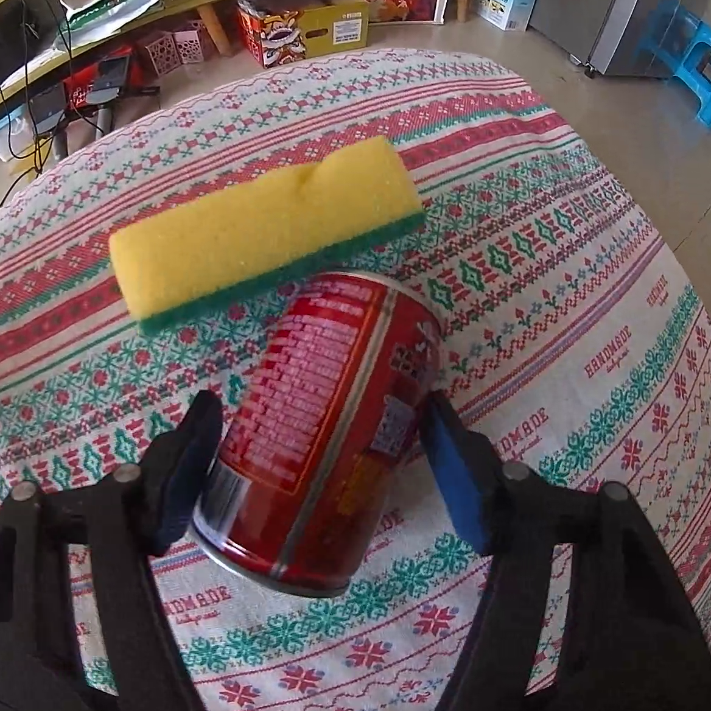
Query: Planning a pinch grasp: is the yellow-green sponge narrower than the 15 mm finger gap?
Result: Nope
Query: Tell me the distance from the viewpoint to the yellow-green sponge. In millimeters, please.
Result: 90
